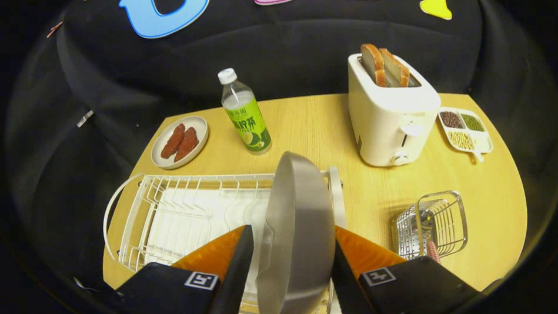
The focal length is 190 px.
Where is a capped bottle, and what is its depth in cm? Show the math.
Position in the image: (247, 113)
Opposite edges: (229, 118), (257, 102)
Size in the image = √((257 − 229)² + (118 − 102)²) = 32 px
Actual size ≈ 5.6 cm
Distance = focal length × actual size ÷ size in the image = 190 × 5.6 ÷ 32 = 33.2 cm
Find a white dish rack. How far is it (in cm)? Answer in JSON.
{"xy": [188, 219], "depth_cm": 32.3}
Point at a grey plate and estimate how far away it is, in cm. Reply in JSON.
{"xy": [297, 237], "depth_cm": 8.5}
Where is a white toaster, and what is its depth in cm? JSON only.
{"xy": [391, 113], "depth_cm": 22.6}
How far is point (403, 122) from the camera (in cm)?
23.0
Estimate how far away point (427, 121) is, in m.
0.22
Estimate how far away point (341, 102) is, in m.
0.49
